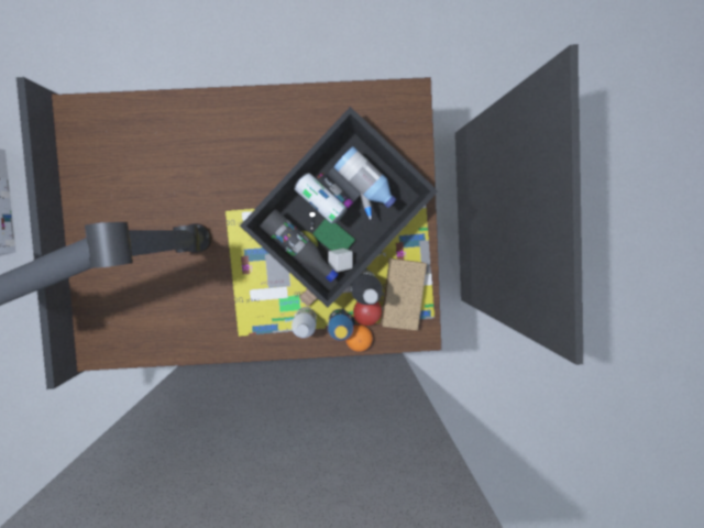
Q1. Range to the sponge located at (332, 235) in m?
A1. 1.38 m.

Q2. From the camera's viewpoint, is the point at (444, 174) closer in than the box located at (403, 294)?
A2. No.

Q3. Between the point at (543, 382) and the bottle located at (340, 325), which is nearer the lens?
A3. The bottle located at (340, 325).

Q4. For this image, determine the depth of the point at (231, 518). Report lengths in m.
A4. 1.08 m.

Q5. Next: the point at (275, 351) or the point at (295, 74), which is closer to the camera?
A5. The point at (275, 351).

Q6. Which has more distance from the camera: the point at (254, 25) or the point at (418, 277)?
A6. The point at (254, 25).

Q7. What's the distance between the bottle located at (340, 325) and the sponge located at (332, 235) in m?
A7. 0.26 m.

